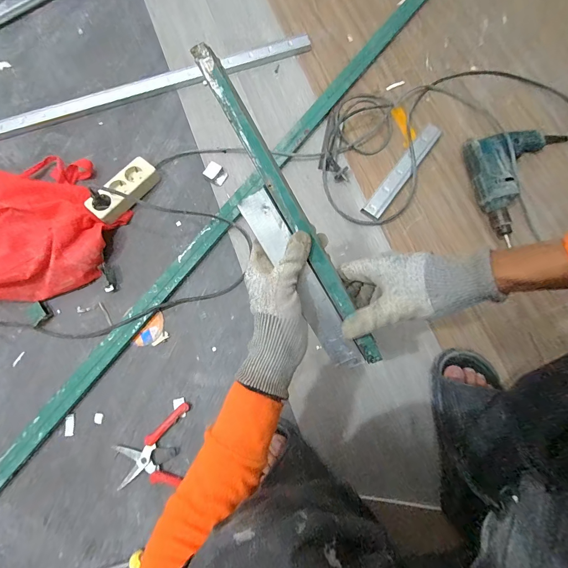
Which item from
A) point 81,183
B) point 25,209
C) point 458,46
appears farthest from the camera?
point 458,46

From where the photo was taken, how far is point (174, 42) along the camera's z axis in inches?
29.11

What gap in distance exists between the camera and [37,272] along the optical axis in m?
0.59

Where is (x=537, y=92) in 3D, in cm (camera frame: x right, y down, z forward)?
(57.9, -44.3, 73.2)

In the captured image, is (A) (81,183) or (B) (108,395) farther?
(A) (81,183)

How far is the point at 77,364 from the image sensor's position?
60.2 cm

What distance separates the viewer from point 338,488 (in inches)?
22.83

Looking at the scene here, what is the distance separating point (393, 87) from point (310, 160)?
0.953 ft

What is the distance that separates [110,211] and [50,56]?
1.672ft

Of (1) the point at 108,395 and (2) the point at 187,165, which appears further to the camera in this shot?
(2) the point at 187,165

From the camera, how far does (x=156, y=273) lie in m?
0.65

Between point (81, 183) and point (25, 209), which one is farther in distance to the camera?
point (81, 183)

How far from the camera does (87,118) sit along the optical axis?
2.306 ft

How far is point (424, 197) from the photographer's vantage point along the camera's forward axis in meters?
0.70

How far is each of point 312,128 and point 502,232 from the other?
0.45 metres

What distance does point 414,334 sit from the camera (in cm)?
62.8

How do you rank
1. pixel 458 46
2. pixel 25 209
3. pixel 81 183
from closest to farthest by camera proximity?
pixel 25 209, pixel 81 183, pixel 458 46

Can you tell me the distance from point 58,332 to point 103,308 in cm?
10.1

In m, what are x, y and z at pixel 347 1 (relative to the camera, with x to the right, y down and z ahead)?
(0.170, -0.760, 0.800)

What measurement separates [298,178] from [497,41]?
2.047ft

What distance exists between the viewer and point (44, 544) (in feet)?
1.88

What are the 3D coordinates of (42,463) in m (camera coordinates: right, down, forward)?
(-0.443, 0.324, 0.585)

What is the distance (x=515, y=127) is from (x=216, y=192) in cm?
70.9
